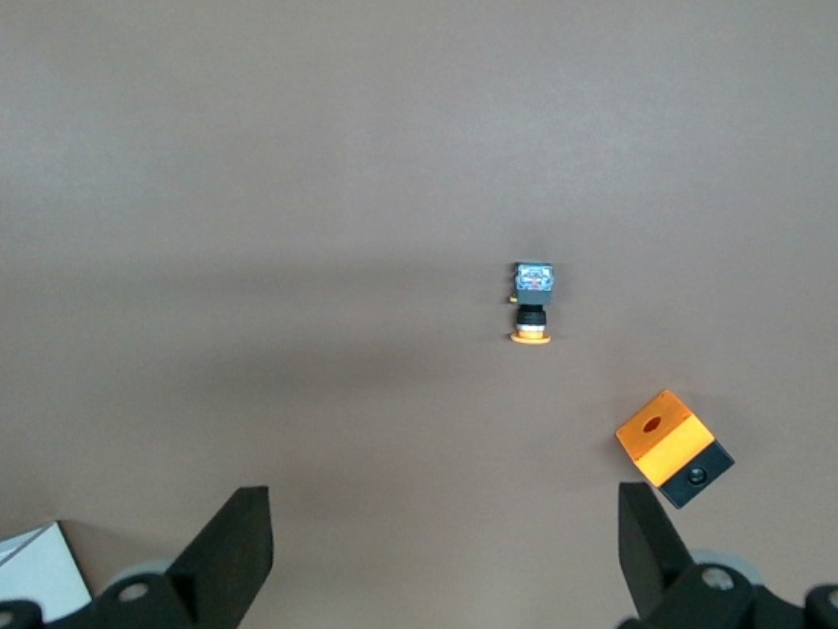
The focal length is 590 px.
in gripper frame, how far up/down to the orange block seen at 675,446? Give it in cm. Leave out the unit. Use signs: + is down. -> 13.7
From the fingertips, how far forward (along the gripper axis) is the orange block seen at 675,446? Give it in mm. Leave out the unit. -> 363
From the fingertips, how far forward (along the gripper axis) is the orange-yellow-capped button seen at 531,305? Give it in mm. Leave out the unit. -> 411
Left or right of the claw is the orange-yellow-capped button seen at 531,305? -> right
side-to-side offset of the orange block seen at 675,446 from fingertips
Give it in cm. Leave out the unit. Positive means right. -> 19.0
